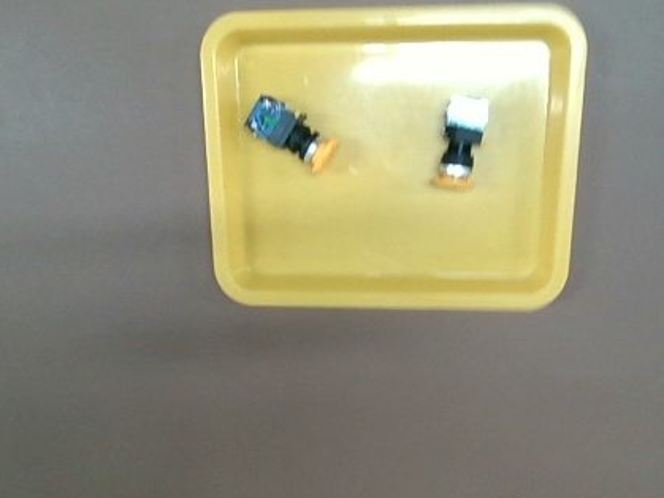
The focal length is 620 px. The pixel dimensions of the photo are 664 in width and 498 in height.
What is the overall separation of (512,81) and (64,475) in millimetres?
635

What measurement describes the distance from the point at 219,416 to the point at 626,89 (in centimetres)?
51.1

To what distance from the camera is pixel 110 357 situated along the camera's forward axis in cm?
65.4

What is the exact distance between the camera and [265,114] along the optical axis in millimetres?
557

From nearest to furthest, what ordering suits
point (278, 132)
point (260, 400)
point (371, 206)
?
point (278, 132)
point (371, 206)
point (260, 400)

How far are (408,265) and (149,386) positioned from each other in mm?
305

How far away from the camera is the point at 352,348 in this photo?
2.033 feet

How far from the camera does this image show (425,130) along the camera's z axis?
22.52 inches

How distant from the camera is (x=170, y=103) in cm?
59.4

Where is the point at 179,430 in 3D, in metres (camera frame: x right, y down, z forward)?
(-0.166, 0.198, 0.662)

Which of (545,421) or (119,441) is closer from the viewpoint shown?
(545,421)

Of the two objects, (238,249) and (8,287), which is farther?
(8,287)

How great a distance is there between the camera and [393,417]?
62.9 cm

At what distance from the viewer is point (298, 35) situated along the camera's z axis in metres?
0.555

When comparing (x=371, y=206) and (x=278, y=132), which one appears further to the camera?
(x=371, y=206)

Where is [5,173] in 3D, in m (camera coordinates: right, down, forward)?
(-0.325, -0.074, 0.626)

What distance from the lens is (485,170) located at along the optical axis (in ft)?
1.876

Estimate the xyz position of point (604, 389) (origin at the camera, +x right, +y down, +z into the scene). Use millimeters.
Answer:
(274, 141, 597)

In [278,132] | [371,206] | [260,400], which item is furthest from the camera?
[260,400]

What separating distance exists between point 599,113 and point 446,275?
20.1 centimetres

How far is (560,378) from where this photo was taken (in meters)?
0.600

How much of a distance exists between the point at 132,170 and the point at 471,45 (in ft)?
1.115

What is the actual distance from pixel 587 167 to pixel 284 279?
303 mm
